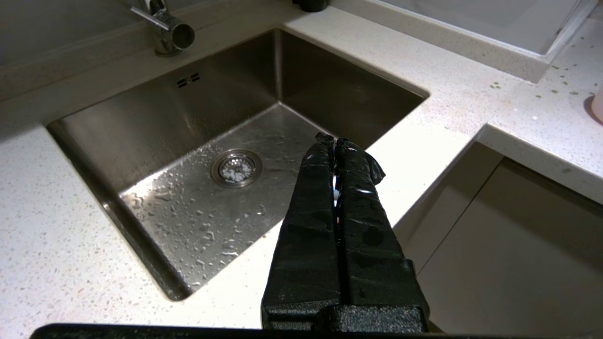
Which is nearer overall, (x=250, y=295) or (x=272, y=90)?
(x=250, y=295)

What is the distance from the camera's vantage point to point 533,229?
0.542 meters

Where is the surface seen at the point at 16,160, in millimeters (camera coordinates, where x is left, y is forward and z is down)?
(391, 412, -23)

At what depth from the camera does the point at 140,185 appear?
2.115 feet

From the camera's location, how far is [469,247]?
2.227 feet

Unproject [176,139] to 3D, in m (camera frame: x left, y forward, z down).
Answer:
(0.278, 0.664, -0.082)

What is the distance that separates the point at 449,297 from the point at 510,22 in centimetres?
67.8

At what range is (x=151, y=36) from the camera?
0.599 meters

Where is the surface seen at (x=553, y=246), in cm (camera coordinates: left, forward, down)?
(-43.0, 53.3, 11.9)

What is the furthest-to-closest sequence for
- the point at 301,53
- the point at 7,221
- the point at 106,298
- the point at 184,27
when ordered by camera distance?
the point at 301,53 > the point at 184,27 > the point at 7,221 > the point at 106,298

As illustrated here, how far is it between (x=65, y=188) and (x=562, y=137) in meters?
0.700

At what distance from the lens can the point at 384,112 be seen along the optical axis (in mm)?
620

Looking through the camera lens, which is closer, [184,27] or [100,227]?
[100,227]

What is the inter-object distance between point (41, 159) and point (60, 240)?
0.152 m

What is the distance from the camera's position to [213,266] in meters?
0.541

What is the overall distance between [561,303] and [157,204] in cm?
81.2

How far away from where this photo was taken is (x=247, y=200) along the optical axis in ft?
2.089

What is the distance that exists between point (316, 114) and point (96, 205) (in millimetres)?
527

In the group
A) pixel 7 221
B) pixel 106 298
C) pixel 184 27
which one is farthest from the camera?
pixel 184 27

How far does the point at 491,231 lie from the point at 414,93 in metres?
0.316

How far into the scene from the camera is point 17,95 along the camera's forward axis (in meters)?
0.502

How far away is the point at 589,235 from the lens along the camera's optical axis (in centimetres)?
47.9

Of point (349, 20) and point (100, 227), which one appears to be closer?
point (100, 227)
